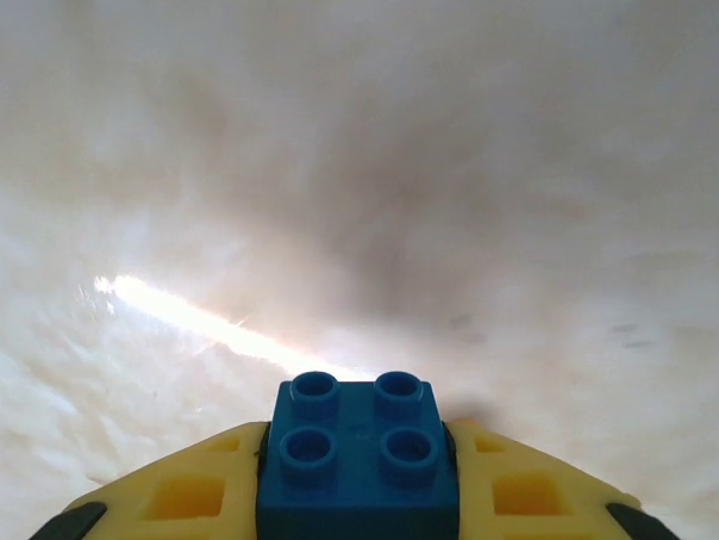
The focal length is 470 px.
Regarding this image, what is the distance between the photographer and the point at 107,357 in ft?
0.52

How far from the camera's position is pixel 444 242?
0.476 ft

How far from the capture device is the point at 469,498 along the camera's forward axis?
64mm

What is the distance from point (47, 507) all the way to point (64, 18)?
171mm

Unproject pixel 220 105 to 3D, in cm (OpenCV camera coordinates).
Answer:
(-4.0, -4.7, 13.5)

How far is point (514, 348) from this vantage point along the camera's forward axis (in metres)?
0.15

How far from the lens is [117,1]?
0.13 m

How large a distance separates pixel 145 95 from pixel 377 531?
128mm

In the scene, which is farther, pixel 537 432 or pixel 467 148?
pixel 537 432

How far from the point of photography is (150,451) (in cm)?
16.7

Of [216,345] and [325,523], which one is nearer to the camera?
[325,523]

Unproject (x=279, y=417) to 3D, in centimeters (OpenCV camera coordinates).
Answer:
(-1.4, 2.6, 8.0)

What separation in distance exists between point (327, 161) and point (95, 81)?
2.77 inches

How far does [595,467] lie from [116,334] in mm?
174

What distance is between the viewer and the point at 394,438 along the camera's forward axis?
77 mm

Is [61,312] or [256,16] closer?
[256,16]

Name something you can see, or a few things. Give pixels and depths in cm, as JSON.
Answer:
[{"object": "blue studded brick", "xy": [357, 454], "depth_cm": 7.5}]

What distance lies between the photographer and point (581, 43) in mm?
129
